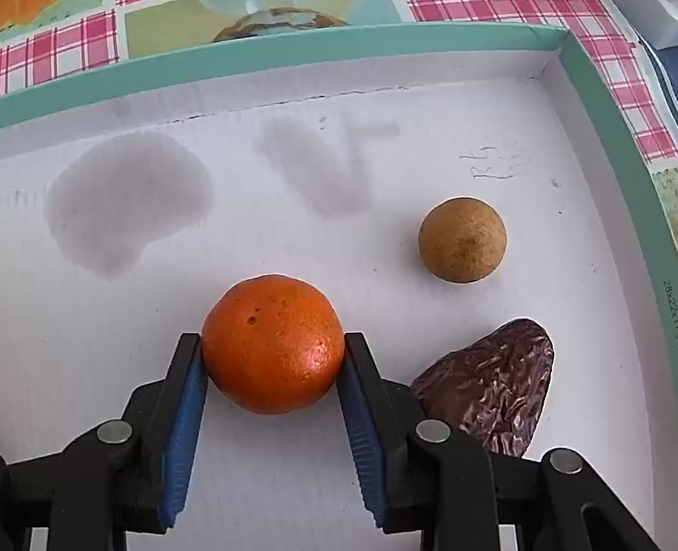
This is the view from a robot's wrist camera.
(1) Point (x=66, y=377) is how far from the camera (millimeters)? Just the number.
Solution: 119
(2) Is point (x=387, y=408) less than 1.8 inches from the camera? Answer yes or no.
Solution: no
